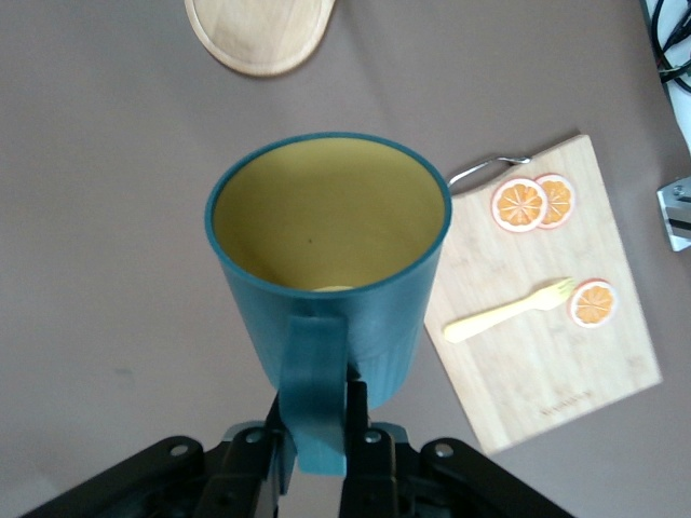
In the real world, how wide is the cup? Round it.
7 centimetres

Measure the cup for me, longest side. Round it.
11 centimetres

